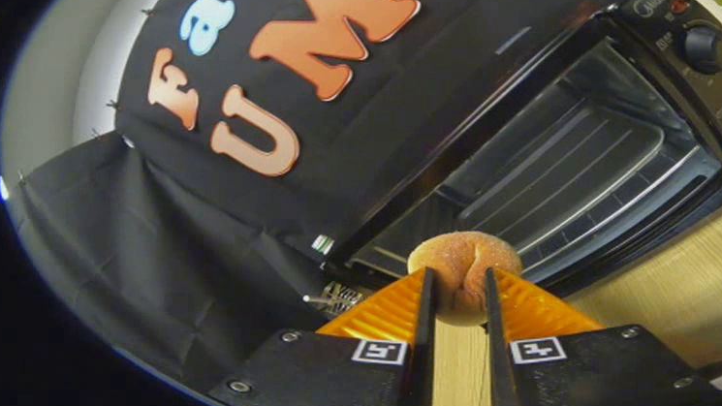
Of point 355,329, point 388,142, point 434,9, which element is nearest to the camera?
point 355,329

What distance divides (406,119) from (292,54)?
1.176 feet

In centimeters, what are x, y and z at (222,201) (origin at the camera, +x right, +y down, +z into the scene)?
(-52.5, 0.9, 111.1)

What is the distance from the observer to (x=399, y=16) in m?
0.598

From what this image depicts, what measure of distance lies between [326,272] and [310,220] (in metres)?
0.799

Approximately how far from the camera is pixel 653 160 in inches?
5.79

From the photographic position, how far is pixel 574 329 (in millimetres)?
74

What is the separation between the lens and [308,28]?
667mm

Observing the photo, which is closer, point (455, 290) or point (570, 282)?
point (455, 290)

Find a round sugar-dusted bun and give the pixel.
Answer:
[466,265]

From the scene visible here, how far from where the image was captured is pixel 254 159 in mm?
955

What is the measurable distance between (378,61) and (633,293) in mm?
716

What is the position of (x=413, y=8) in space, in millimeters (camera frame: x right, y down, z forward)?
(84, -493, 577)

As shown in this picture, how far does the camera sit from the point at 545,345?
0.204ft

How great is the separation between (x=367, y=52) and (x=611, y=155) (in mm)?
631

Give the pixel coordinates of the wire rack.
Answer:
(578, 164)

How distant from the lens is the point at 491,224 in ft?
1.066

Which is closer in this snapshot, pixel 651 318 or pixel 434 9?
pixel 651 318

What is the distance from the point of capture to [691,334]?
91 mm
